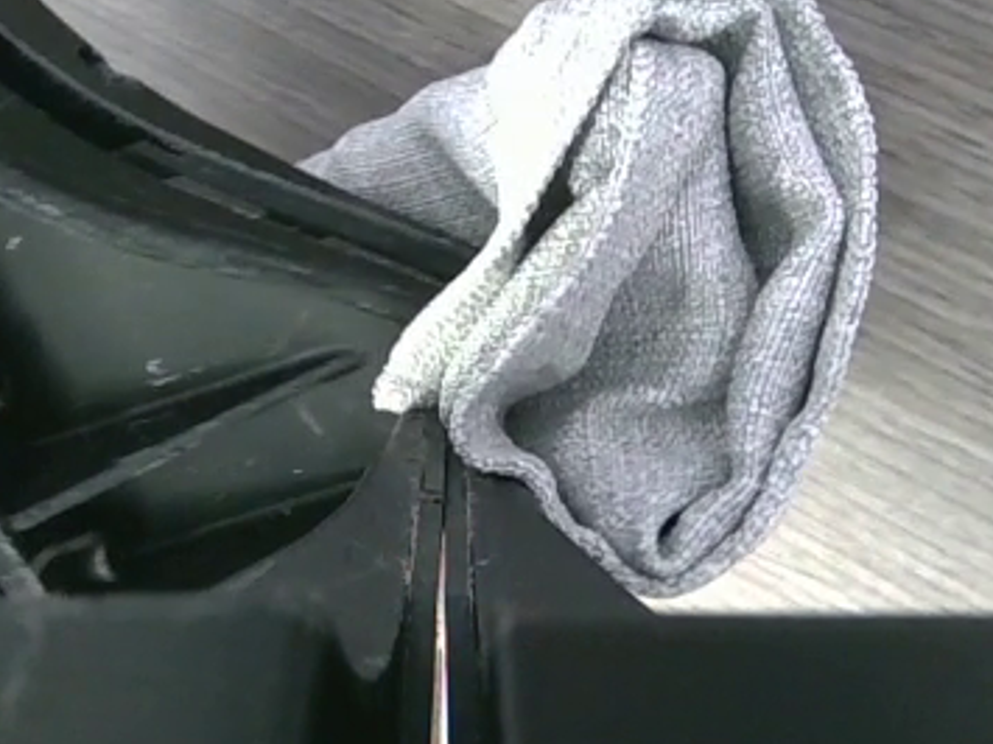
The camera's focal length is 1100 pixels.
width of the cloth at pixel (655, 166)?
Answer:
about 6.3 cm
